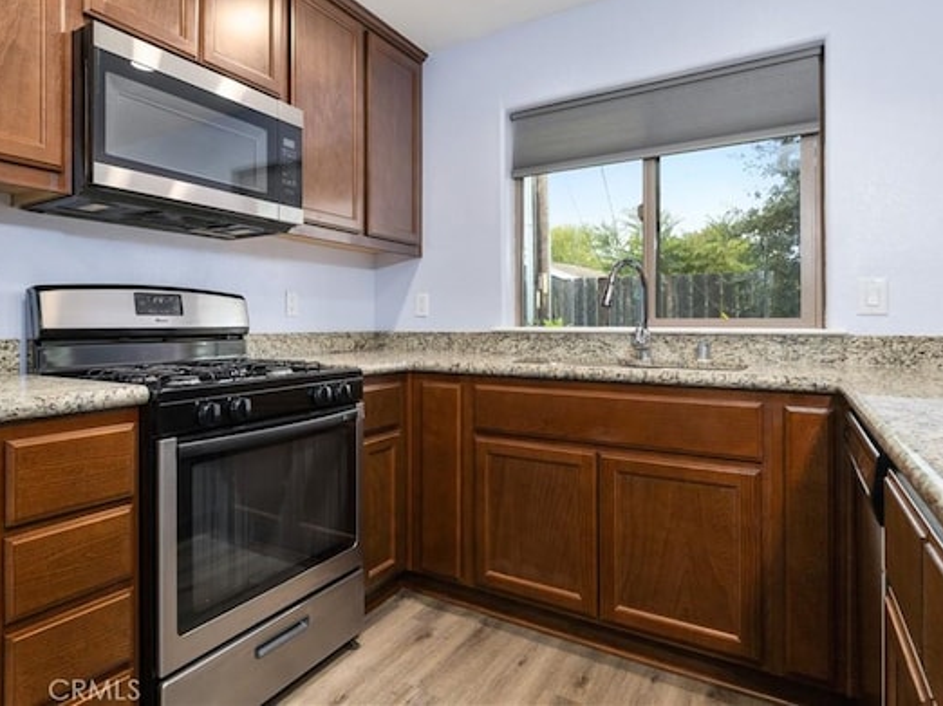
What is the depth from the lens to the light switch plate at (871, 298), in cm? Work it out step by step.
Opposite edges: (873, 277), (873, 315)
Physical size across the view ≈ 12.3 cm
Apparent size = 315 - 277 = 38 px
Focal length ≈ 600 px
Depth = focal length × physical size / apparent size = 600 × 12.3 / 38 = 194.2 cm
